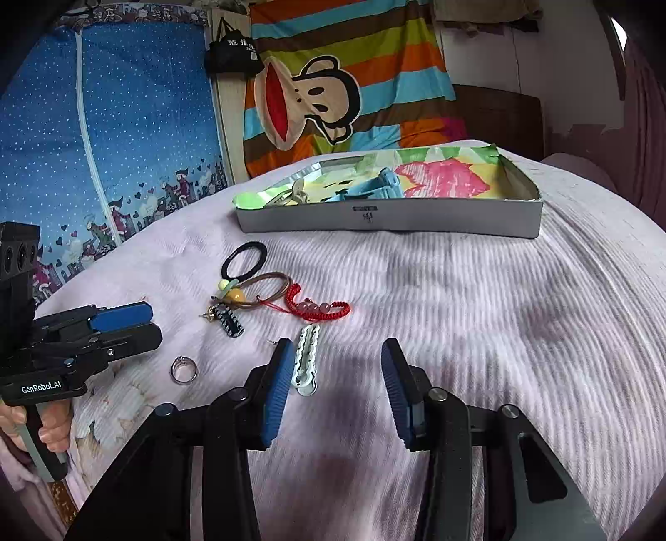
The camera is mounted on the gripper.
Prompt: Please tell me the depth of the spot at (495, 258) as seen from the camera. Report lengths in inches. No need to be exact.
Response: 7 inches

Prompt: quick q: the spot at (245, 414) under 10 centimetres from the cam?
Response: Yes

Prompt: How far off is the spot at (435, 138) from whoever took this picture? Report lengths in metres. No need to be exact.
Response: 1.14 metres

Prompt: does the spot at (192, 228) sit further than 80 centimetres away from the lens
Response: No

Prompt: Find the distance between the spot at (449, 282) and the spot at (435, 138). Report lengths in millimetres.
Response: 1313 millimetres

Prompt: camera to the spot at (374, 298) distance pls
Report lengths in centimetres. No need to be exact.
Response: 18 centimetres

